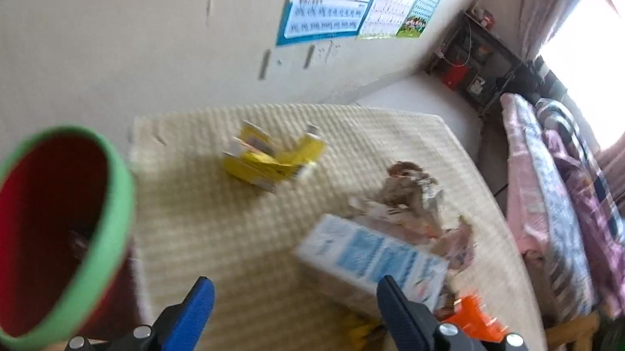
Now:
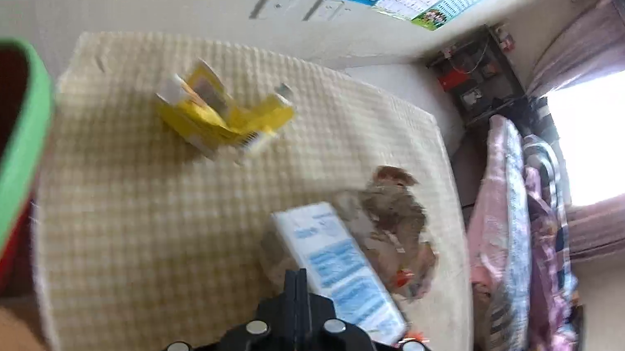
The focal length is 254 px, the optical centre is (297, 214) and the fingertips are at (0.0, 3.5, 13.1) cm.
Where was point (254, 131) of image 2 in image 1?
[300, 163]
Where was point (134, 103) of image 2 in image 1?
[200, 164]
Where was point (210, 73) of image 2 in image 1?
[255, 130]
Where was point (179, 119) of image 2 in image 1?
[242, 167]
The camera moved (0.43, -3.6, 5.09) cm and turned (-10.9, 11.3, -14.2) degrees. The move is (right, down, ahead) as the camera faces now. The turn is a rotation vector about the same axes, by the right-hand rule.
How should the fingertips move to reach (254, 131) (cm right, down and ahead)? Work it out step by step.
Same point in image 1: (300, 163)
Lens distortion: too large to triangulate
Depth: about 16.5 cm
Right of the camera: about -2.9 cm
Down from the camera: about -5.7 cm
From the fingertips = (right, down, depth) - fingertips = (-2.9, -5.7, 16.5) - (0.0, 3.5, 13.1) = (-2.9, -9.2, 3.4) cm
Would the fingertips close on that exact spot? no
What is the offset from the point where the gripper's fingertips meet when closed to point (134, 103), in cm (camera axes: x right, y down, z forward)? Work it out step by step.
Same point in image 1: (200, 164)
Lens distortion: too large to triangulate
Depth: about 15.4 cm
Right of the camera: about -12.6 cm
Down from the camera: about -8.6 cm
From the fingertips = (right, down, depth) - fingertips = (-12.6, -8.6, 15.4) - (0.0, 3.5, 13.1) = (-12.6, -12.1, 2.3) cm
Would the fingertips close on that exact spot? no
